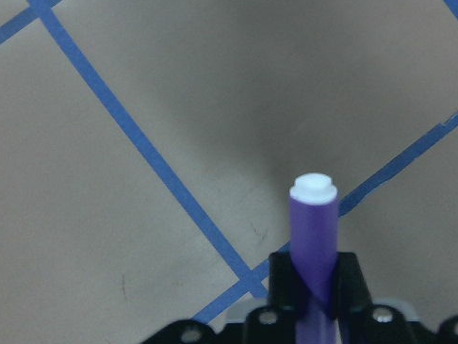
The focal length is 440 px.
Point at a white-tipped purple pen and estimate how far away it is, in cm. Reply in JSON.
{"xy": [315, 211], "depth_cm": 13.9}
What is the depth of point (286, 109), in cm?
31.1
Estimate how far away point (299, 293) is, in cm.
12.8
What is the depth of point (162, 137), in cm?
30.6
